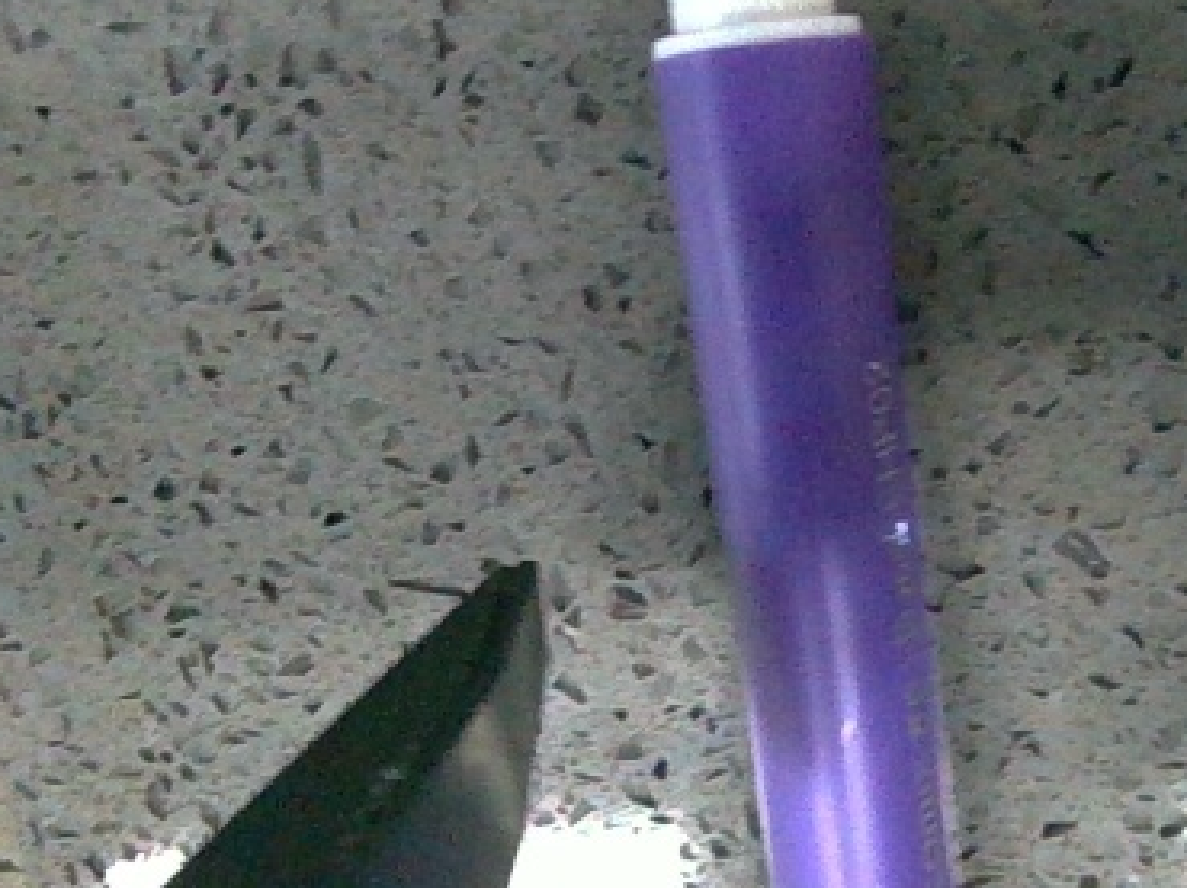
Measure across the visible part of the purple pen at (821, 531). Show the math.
Actual span ~ 1.5 cm
Edges: (728, 541), (916, 522)
Span in the image = sqrt((916 - 728)**2 + (541 - 522)**2) = 189 px
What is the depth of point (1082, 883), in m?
0.109
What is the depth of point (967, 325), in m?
0.103
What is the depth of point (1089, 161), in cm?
9.9
